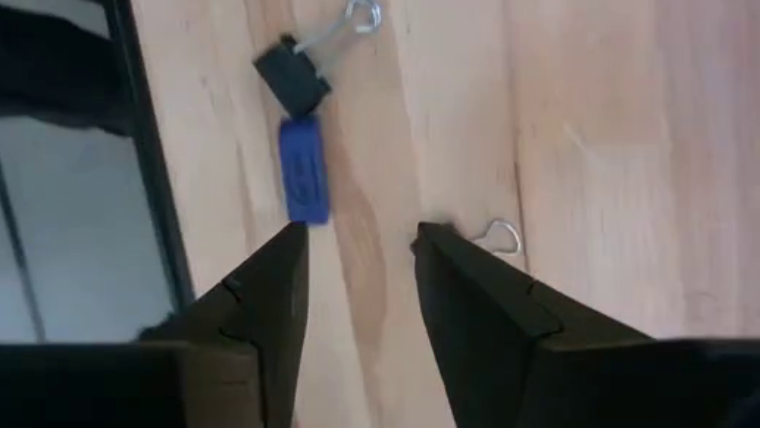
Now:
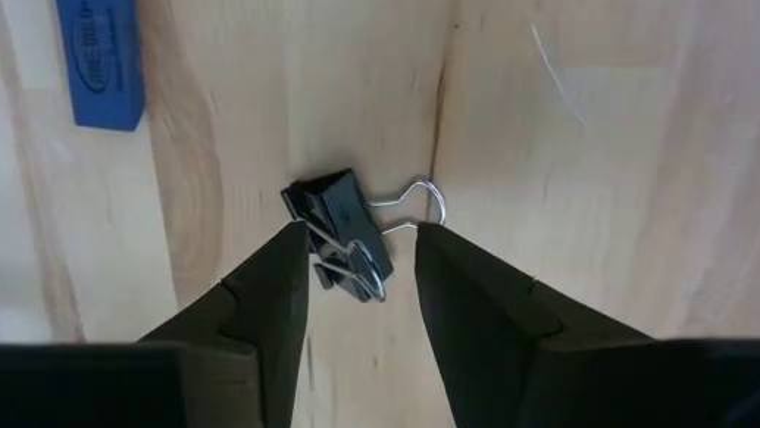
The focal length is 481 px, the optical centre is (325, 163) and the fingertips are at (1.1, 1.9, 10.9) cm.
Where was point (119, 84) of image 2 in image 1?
[317, 198]
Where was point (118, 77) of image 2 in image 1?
[316, 194]
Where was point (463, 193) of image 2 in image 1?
[545, 236]
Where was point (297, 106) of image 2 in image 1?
[427, 195]
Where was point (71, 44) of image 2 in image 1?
[288, 178]
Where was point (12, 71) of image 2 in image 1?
[247, 199]
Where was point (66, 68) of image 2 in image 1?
[284, 192]
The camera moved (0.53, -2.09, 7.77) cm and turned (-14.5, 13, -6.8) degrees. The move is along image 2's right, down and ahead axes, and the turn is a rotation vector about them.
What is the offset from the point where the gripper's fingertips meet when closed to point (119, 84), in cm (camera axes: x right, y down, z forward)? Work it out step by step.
Same point in image 1: (317, 198)
Lens distortion: small
Without the rotation = (317, 198) rotated by (14.5, -13, 6.8) degrees = (207, 66)
Parallax in x = 207 - 119 = 88 px
Pixels from centre = 207 - 325 = -118 px
Depth = (focal length · move right - pixels from centre · move ahead) / parallax = (481 · 0.53 - (-118) · 7.77) / 88 = (254.93 - (-916.86)) / 88 = 1171.79 / 88 = 13.3 cm
Right of the camera = (x - centre x) · depth / focal length = (119 - 325) · 13.3 / 481 = -5.7 cm
Down from the camera = (y - centre y) · depth / focal length = (84 - 163) · 13.3 / 481 = -2.2 cm
From the fingertips = (right, down, depth) - fingertips = (-5.7, -2.2, 13.3) - (1.1, 1.9, 10.9) = (-6.8, -4.1, 2.4) cm
Would closing now pinch that exact spot? no
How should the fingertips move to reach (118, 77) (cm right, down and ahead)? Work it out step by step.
Same point in image 1: (316, 194)
Lens distortion: small
Without the rotation = (316, 194) rotated by (14.5, -13, 6.8) degrees = (207, 62)
Parallax in x = 207 - 118 = 89 px
Pixels from centre = 207 - 325 = -118 px
Depth = (focal length · move right - pixels from centre · move ahead) / parallax = (481 · 0.53 - (-118) · 7.77) / 89 = (254.93 - (-916.86)) / 89 = 1171.79 / 89 = 13.2 cm
Right of the camera = (x - centre x) · depth / focal length = (118 - 325) · 13.2 / 481 = -5.7 cm
Down from the camera = (y - centre y) · depth / focal length = (77 - 163) · 13.2 / 481 = -2.4 cm
From the fingertips = (right, down, depth) - fingertips = (-5.7, -2.4, 13.2) - (1.1, 1.9, 10.9) = (-6.8, -4.3, 2.3) cm
Would closing now pinch that exact spot? no
